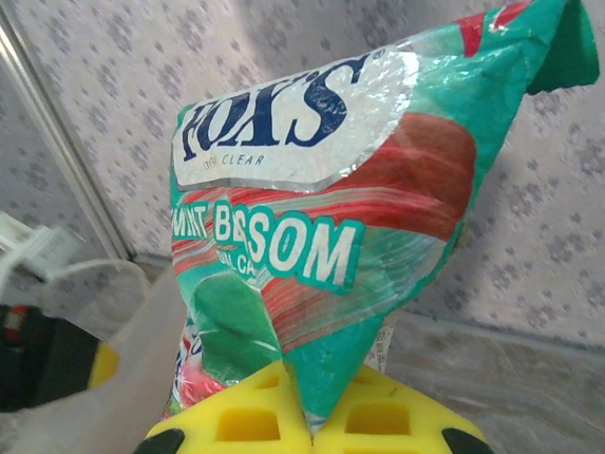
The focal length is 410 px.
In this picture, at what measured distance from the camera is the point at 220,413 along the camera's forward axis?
0.228 feet

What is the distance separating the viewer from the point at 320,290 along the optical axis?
68 mm

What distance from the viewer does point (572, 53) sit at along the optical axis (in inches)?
2.61

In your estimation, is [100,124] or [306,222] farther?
[100,124]

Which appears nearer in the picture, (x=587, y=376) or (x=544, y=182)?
(x=544, y=182)

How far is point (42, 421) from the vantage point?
30.5cm

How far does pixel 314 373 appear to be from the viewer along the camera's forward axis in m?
0.067

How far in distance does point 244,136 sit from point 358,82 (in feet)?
0.107

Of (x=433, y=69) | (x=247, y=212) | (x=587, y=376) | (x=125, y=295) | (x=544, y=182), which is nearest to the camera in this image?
(x=433, y=69)

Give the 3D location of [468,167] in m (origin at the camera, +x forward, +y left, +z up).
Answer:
(0.063, -0.026, 0.009)

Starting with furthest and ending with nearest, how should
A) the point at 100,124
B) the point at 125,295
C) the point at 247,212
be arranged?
1. the point at 125,295
2. the point at 100,124
3. the point at 247,212

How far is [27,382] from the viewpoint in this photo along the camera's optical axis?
272 mm

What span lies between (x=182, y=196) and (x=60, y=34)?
0.621 metres

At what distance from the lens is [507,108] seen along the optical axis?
0.062 meters

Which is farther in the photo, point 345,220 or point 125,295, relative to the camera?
point 125,295

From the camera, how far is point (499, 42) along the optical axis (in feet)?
0.198

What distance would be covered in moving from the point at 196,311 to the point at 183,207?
32 millimetres

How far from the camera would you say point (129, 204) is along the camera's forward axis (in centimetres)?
78.6

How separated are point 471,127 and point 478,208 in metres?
0.489

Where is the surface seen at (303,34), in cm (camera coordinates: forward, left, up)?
(46.2, -0.1, 21.7)

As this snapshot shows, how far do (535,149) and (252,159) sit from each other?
444mm

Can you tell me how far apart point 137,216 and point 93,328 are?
0.220 meters

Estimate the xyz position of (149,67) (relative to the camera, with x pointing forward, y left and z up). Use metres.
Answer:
(0.568, 0.211, 0.221)
